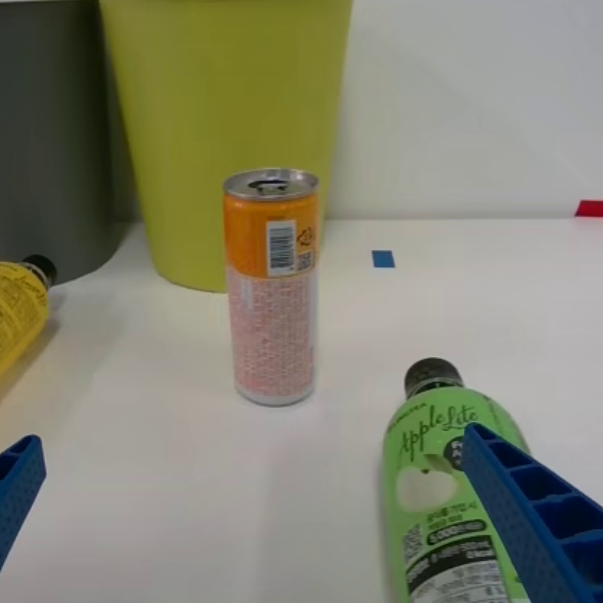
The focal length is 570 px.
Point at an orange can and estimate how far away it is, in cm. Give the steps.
Location: (272, 289)
Opposite edges: (271, 169), (271, 405)
Size in pixels = 405 - 169 = 236 px
Real size ≈ 13.8 cm
Depth = focal length · real size / size in pixels = 570 · 13.8 / 236 = 33.3 cm
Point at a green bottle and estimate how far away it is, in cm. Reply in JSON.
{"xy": [451, 541], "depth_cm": 18.7}
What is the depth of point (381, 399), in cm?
34.5
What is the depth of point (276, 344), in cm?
32.0
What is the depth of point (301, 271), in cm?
30.3
